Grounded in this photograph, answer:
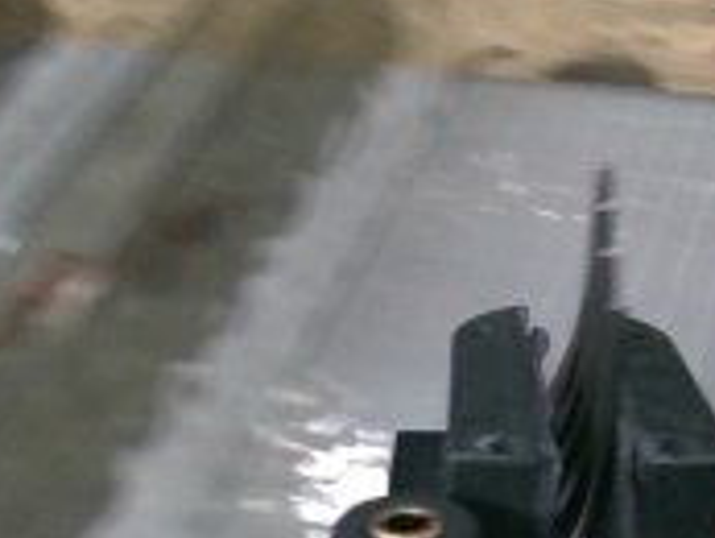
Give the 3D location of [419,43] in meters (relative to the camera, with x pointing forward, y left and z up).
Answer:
(0.290, -0.021, 0.072)

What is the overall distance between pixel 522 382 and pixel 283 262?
0.645 feet

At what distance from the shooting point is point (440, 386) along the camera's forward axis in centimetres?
23.4

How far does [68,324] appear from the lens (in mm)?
298

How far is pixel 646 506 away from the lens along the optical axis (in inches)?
2.73

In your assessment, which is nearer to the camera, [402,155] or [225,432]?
[225,432]

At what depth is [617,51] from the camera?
280mm

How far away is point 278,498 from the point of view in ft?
0.757

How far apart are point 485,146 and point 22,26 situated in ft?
0.804

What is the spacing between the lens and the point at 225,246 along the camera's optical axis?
292mm

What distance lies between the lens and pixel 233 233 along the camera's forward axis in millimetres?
293

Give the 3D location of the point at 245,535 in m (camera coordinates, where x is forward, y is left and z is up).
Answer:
(0.227, 0.028, -0.067)

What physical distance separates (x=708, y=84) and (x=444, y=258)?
0.319 ft

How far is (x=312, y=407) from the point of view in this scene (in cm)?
24.5

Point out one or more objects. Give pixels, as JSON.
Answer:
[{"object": "thin utensil", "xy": [601, 304]}]

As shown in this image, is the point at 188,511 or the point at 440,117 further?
the point at 440,117

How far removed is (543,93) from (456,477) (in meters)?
0.236

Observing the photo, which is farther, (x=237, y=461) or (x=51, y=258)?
(x=51, y=258)
